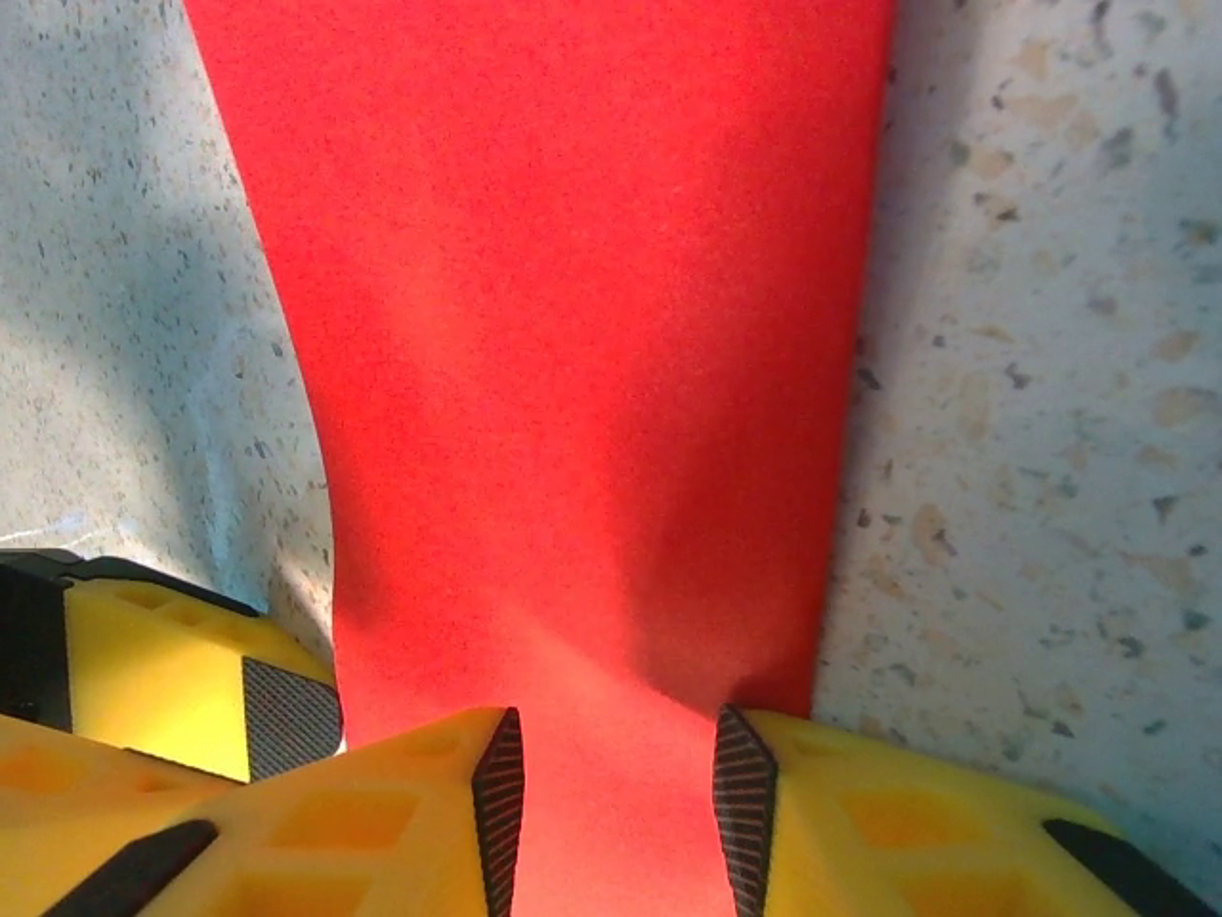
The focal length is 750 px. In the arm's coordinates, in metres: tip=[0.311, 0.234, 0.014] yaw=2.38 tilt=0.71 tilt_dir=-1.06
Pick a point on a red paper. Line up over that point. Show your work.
Red paper: at (562, 230)
Where the gripper would land: (661, 715)
Gap right in the image ≈ -0.013 m
Gap up in the image ≈ 0.061 m
Image right, in the arm's axes = (cos(yaw), sin(yaw)) = (cos(2.38), sin(2.38)) = (-0.724, 0.690)
Image up, in the arm's axes = (-sin(yaw), cos(yaw)) = (-0.690, -0.724)
Move = gap right × image right + gap up × image up = -0.013 × (-0.724, 0.690) + 0.061 × (-0.690, -0.724) = (-0.033, -0.053) m
Target = tip + move = (0.311, 0.234) + (-0.033, -0.053) = (0.278, 0.181) m
Distance to move = √((-0.033)² + (-0.053)²) = 0.062 m
Lined up before the move (within 0.02 m)? 0.062 ≥ 0.02, so no
